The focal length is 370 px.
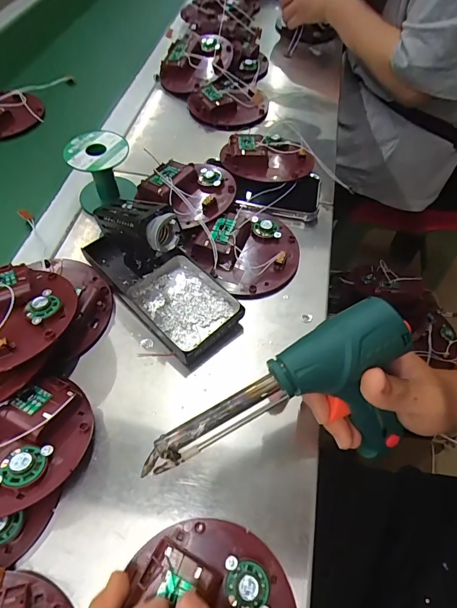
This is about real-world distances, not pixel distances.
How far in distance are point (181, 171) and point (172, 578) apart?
39.0 centimetres

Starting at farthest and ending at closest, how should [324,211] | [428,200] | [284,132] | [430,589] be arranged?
[428,200] > [284,132] > [324,211] > [430,589]

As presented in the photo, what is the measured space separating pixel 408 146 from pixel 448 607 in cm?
71.4

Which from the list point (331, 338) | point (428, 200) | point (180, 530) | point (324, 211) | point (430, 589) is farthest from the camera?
point (428, 200)

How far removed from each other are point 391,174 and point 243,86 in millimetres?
375

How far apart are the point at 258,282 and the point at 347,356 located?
18.3 cm

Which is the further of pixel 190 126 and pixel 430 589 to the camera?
pixel 190 126

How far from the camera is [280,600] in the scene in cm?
24.5

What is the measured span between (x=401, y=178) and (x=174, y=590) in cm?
80.6

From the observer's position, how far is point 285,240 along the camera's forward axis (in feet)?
1.37

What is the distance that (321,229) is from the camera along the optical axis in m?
0.45

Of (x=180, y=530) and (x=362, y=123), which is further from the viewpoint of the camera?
(x=362, y=123)

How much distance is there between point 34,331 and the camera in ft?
0.98

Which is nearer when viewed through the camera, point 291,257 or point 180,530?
point 180,530

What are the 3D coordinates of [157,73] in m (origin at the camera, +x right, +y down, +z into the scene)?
(-0.117, -0.380, 0.609)

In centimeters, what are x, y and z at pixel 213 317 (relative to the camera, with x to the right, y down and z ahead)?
(-1.5, 1.3, 35.3)

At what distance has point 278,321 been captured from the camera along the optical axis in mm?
369

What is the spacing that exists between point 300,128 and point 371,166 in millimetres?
227

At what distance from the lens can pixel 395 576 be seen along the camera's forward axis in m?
0.33

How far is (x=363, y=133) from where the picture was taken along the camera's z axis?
0.73 metres

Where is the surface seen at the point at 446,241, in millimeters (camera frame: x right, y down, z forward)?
(561, -160, 950)

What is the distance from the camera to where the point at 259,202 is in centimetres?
43.6

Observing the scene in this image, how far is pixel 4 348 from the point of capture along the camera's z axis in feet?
0.92
